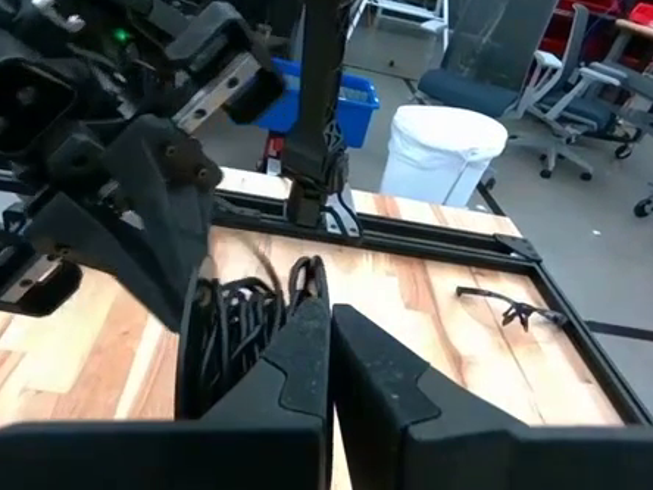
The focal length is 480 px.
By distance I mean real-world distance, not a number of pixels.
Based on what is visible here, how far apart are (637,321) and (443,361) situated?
2030 millimetres

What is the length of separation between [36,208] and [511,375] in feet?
1.759

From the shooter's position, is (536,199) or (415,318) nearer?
(415,318)

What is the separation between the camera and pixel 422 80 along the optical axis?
2.709m

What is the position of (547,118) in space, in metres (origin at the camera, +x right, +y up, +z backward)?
(1.474, 0.850, -3.306)

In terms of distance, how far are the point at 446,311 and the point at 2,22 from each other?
1.903 feet

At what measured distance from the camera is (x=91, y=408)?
40.5cm

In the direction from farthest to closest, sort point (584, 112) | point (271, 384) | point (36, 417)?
1. point (584, 112)
2. point (36, 417)
3. point (271, 384)

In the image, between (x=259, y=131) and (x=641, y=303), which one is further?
(x=259, y=131)

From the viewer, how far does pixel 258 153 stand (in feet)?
8.517

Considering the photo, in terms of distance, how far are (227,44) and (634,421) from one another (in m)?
0.584

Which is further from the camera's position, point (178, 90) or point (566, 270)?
point (566, 270)

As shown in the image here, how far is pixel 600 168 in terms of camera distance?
3.804m

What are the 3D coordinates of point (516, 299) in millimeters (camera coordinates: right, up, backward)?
(270, -77, -705)

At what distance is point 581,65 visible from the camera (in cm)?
331.0

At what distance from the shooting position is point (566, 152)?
358.5 centimetres

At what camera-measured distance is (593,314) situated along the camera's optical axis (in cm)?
215.1

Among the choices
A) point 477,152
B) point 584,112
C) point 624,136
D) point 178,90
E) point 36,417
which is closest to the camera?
point 178,90

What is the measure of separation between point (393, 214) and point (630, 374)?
156.3cm

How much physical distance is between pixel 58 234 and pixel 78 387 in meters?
0.291

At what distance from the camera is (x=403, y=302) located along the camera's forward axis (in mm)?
637

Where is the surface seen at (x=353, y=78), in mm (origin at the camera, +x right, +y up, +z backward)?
(127, 809, -2321)

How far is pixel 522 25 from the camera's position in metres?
2.703
